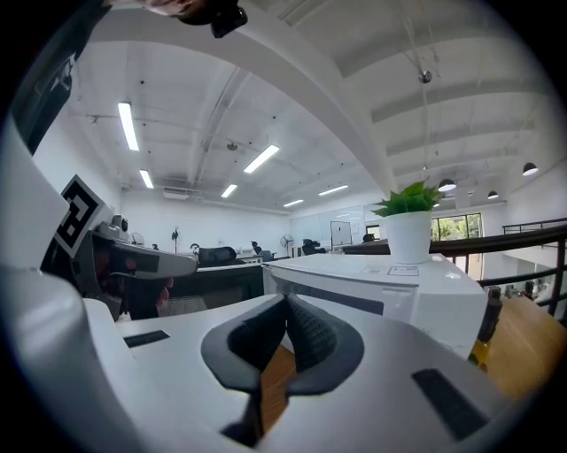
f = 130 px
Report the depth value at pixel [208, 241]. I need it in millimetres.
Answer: Somewhere near 5303 mm.
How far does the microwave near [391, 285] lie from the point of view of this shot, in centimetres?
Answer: Maybe 14.5 cm.
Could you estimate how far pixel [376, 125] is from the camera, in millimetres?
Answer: Around 2440 mm.
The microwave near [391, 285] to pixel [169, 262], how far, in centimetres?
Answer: Estimated: 28.3 cm.
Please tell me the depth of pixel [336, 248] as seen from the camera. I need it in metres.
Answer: Close to 4.988 m.
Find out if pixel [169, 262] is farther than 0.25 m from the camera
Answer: No
